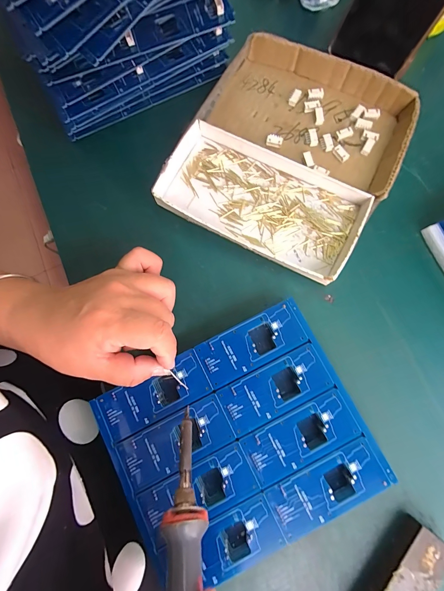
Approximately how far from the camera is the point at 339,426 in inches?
8.81

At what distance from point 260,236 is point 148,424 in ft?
0.645

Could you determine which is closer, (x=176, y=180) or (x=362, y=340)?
(x=362, y=340)

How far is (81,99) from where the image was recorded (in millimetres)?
278

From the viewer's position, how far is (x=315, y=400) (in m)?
0.228

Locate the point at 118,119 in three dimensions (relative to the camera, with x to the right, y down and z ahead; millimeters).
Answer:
(-114, -195, 306)

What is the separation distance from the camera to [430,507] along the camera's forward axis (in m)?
0.229

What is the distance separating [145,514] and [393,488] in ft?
0.677

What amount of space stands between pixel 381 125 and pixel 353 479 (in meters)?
0.328

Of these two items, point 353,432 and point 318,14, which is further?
point 318,14

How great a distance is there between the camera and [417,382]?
251 mm

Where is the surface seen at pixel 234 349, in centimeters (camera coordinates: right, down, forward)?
(1.1, 4.6, 23.8)

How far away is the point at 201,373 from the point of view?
0.235 meters

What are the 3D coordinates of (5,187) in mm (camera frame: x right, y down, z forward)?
(-1180, -589, 1508)

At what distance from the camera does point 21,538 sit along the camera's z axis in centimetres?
14.2

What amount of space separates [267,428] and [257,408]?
0.055 feet

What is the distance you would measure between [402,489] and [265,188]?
0.298 metres

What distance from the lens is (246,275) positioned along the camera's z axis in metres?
0.269

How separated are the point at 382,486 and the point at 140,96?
42.8 centimetres

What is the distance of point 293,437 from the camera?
223 mm

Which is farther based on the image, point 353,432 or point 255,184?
point 255,184
